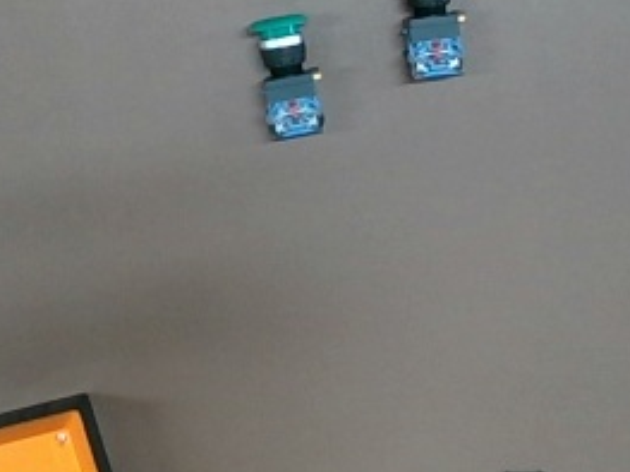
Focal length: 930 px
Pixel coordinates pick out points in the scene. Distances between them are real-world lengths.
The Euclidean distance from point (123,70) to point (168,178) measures 3.1 inches.
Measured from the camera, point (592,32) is 24.3 inches away.
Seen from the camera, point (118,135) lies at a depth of 24.6 inches.
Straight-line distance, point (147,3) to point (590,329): 15.0 inches.
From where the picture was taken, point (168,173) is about 24.9 inches away.
